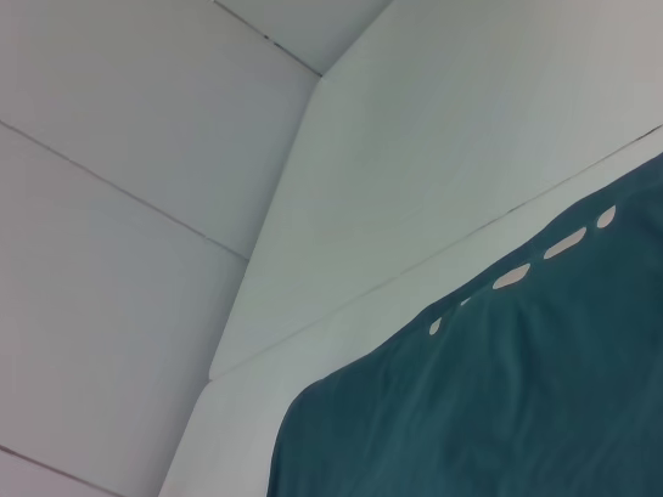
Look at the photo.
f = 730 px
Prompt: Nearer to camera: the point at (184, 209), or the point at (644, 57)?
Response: point at (644, 57)

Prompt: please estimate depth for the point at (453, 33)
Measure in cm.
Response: 83.0

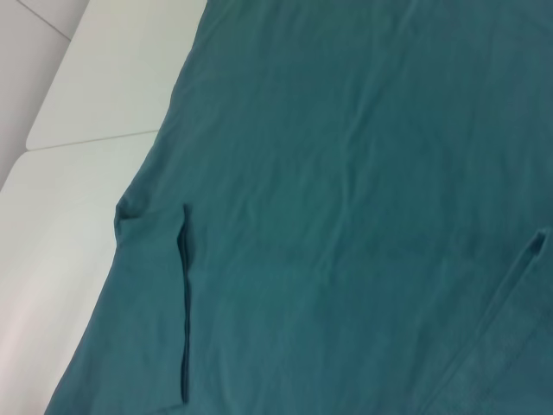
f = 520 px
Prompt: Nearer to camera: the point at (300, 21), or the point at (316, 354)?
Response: point at (316, 354)

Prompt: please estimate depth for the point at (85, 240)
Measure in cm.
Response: 57.7

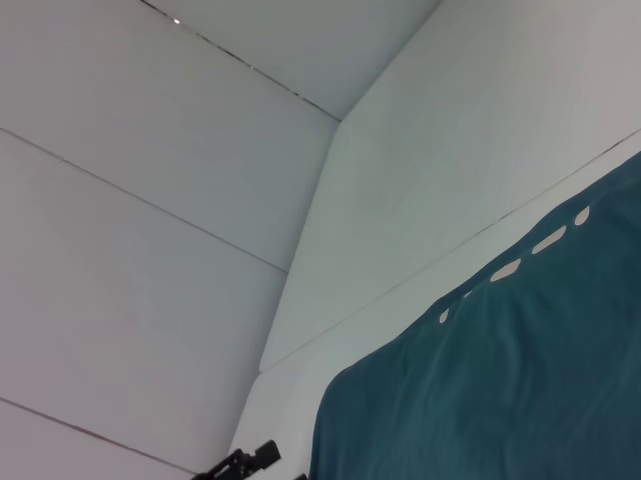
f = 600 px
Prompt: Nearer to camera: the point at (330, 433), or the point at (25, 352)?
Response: point at (330, 433)

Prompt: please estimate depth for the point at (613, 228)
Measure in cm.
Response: 39.2

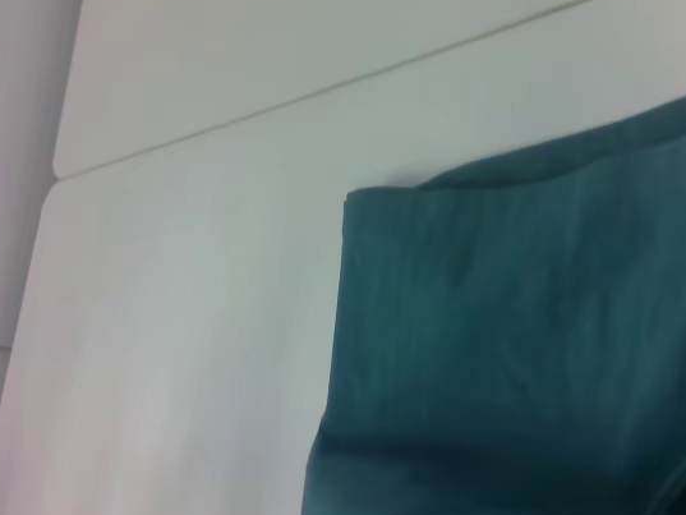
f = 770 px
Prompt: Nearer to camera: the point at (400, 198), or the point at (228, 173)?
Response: point at (400, 198)

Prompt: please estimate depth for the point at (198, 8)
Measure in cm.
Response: 63.6

